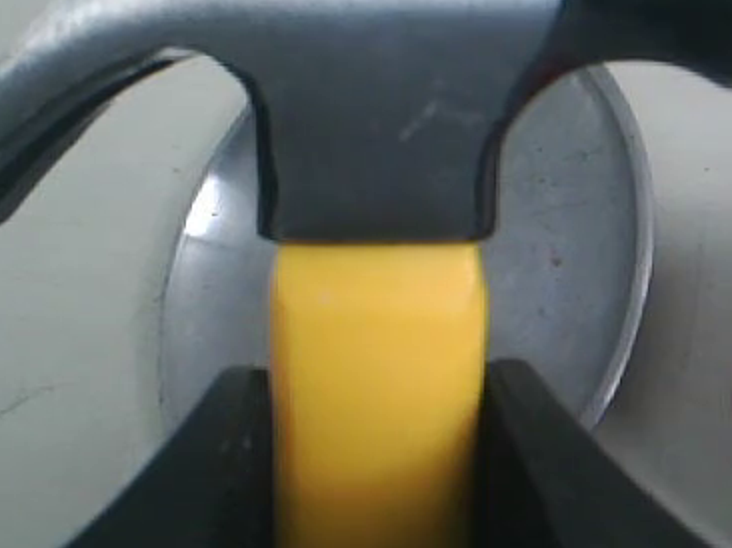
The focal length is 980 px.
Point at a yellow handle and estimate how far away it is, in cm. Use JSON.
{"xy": [377, 325], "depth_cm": 9.4}
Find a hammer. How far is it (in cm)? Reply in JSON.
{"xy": [391, 15], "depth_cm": 8.6}
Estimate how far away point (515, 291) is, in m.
0.308
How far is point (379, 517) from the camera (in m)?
0.097
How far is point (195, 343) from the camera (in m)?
0.381
